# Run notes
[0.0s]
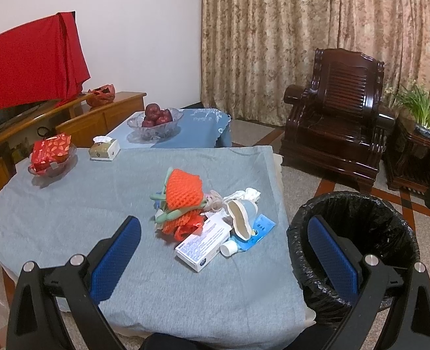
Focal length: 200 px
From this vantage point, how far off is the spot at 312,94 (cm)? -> 162 cm
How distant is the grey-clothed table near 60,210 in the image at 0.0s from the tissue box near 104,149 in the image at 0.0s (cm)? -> 31 cm
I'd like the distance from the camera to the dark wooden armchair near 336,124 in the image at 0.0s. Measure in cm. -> 140 cm
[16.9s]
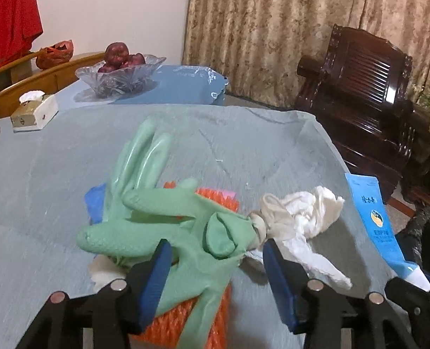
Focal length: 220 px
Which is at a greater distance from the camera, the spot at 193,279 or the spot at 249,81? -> the spot at 249,81
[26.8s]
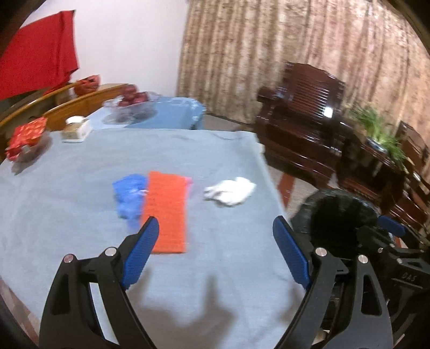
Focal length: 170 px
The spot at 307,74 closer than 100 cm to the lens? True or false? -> false
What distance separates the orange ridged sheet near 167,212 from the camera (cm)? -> 24 cm
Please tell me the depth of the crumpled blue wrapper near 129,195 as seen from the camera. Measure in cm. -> 24 cm
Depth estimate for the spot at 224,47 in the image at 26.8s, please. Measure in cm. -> 171 cm
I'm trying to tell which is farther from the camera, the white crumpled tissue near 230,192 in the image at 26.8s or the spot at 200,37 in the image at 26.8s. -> the spot at 200,37 in the image at 26.8s
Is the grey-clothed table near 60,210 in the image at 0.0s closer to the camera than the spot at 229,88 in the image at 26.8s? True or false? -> true
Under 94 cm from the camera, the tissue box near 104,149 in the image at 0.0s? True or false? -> true
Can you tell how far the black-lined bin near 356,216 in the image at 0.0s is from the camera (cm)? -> 45 cm
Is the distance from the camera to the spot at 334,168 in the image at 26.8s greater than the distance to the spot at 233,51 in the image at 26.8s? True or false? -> false
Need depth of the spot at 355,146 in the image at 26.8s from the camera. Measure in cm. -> 117 cm
